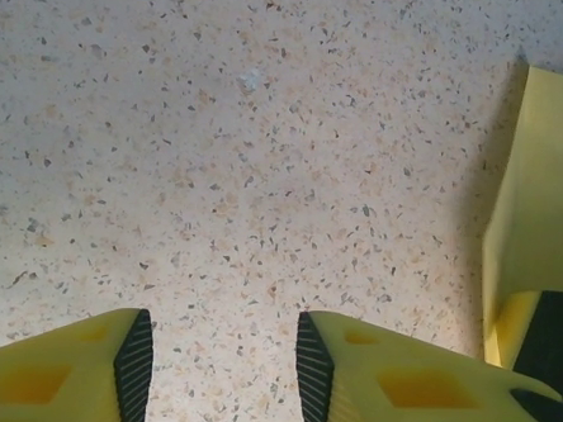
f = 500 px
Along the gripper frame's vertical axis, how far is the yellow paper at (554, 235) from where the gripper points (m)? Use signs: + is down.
0.07
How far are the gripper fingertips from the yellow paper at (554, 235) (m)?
0.22
